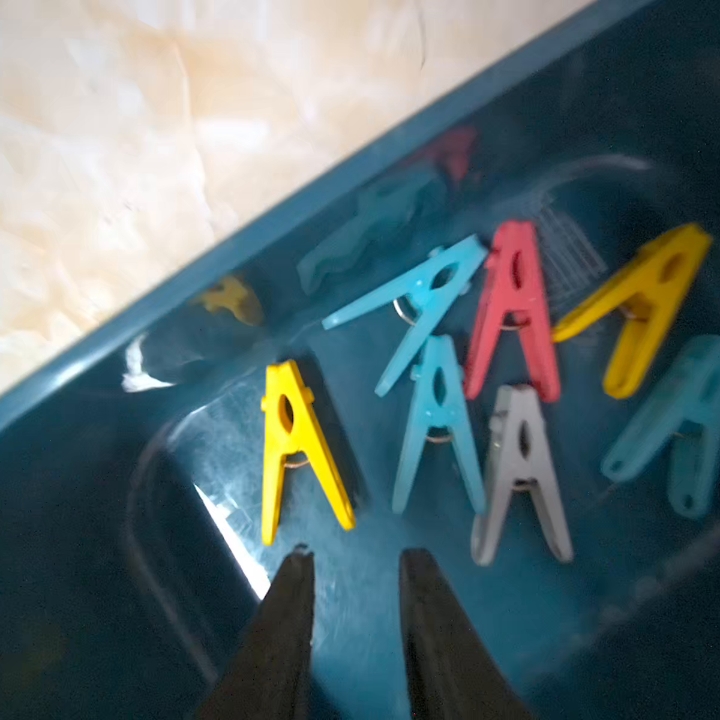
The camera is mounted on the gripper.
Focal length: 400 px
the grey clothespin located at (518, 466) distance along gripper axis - 46 mm
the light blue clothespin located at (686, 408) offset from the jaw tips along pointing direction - 55 mm
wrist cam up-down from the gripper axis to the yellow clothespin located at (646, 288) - up 46 mm
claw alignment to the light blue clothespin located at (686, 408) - right 110 mm; up 11 mm
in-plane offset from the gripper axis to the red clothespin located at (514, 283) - right 51 mm; up 47 mm
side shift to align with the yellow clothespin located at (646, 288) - right 95 mm
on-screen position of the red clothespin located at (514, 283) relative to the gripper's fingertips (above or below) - above
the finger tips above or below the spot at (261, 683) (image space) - above
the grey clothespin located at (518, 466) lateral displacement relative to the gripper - right 52 mm
